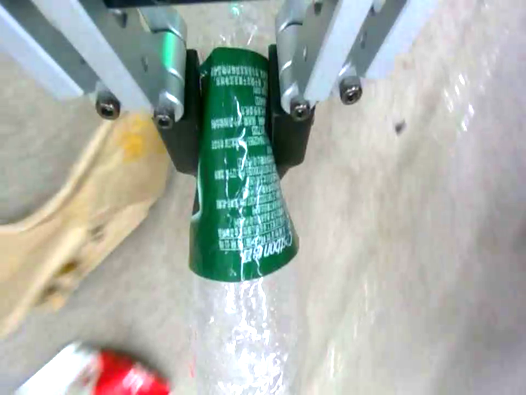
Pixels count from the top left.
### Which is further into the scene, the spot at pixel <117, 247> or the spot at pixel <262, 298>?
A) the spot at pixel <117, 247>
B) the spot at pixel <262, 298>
A

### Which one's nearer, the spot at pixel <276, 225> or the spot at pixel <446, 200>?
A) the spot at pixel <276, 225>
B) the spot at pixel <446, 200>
A

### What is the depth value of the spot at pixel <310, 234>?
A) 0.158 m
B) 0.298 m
B

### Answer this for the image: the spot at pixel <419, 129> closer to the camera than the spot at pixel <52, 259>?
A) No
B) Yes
A

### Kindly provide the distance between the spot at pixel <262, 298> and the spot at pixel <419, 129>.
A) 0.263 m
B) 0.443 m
A

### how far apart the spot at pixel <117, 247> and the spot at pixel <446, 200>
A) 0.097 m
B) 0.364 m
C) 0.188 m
B

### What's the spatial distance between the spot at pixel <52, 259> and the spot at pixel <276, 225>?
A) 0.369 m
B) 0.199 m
B

